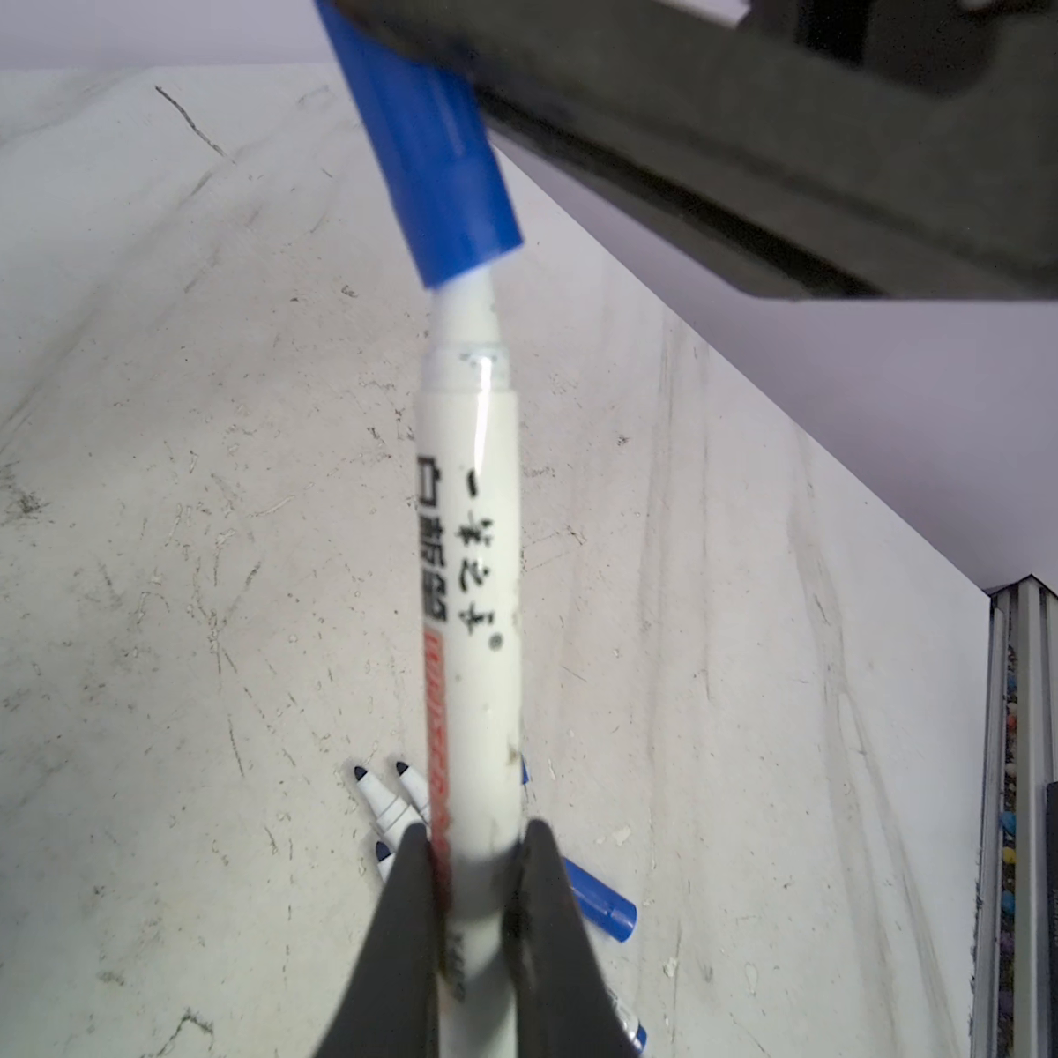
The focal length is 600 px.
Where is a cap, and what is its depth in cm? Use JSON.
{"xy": [428, 157], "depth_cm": 6.7}
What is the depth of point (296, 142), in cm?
43.6
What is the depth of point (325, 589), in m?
0.265
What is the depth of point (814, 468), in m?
0.490
